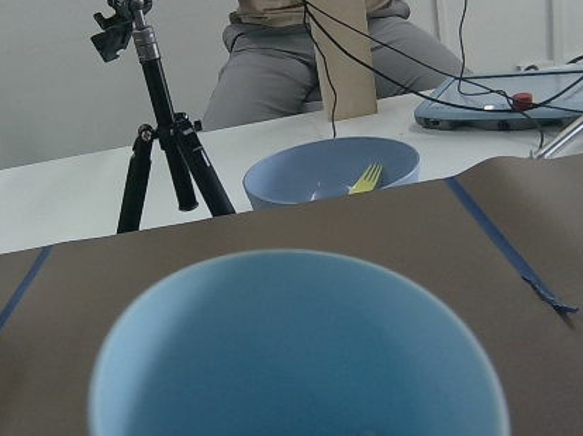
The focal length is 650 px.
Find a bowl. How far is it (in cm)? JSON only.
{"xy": [317, 170], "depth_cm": 80.5}
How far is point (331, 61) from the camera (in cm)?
116.7
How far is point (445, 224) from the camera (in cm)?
53.7
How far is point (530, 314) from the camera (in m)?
0.409
